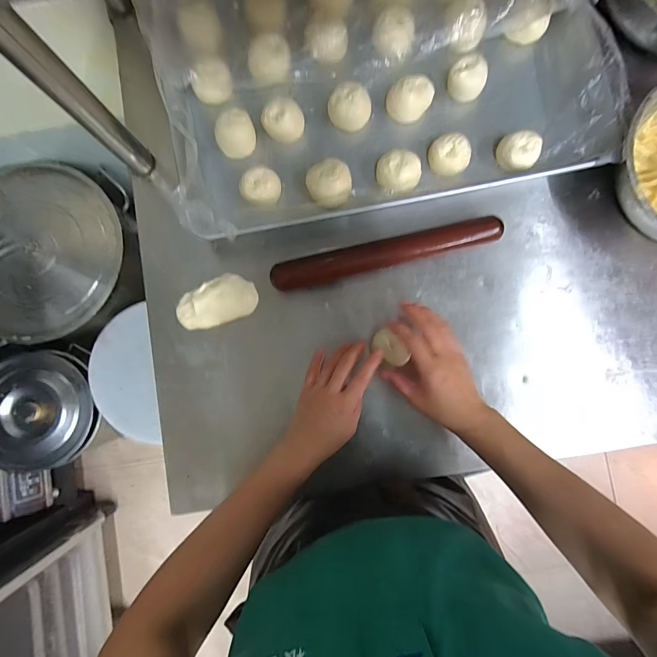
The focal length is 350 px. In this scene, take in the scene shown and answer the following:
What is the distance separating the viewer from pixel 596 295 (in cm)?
51.1

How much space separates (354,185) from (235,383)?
1.108 feet

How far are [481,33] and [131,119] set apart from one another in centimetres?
54.4

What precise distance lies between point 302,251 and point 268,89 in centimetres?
25.4

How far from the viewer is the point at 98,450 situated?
1.335m

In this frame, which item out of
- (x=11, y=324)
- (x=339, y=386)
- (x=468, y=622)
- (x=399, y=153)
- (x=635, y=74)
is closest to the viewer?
(x=468, y=622)

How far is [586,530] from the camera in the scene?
1.040 feet

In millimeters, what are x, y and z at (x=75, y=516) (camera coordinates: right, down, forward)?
(-898, 667, 1253)

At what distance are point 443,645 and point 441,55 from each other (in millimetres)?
674

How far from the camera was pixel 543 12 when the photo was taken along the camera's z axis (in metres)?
0.503

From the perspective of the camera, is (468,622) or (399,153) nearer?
(468,622)

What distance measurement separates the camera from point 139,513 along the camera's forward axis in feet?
4.343

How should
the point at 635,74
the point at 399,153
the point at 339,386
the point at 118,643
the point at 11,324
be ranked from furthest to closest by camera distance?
the point at 11,324, the point at 635,74, the point at 399,153, the point at 339,386, the point at 118,643

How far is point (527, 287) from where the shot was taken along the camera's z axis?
521 mm

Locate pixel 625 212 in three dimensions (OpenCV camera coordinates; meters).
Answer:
(0.420, -0.164, 0.499)

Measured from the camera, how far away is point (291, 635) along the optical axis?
19.9 cm

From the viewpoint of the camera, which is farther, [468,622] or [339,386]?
[339,386]

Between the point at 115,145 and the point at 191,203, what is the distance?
12.1 centimetres

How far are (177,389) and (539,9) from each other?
749 mm

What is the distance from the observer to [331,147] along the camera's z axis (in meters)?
0.536

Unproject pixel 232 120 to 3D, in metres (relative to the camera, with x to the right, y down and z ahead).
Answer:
(-0.134, -0.291, 0.495)

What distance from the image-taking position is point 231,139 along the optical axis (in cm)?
50.4

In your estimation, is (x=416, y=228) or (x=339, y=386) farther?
(x=416, y=228)
